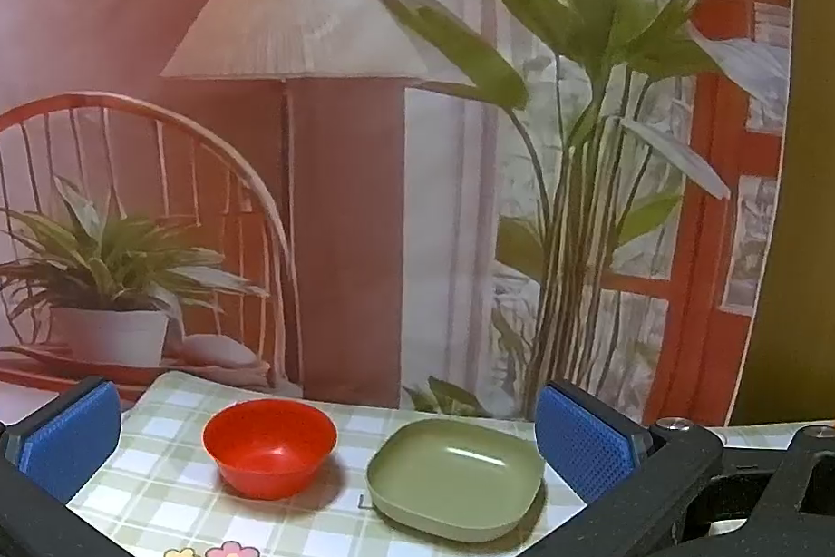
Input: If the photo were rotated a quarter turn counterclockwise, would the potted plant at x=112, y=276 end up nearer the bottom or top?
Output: bottom
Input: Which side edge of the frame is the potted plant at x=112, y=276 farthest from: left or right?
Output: right
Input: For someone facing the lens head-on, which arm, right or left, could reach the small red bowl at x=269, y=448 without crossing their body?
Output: right
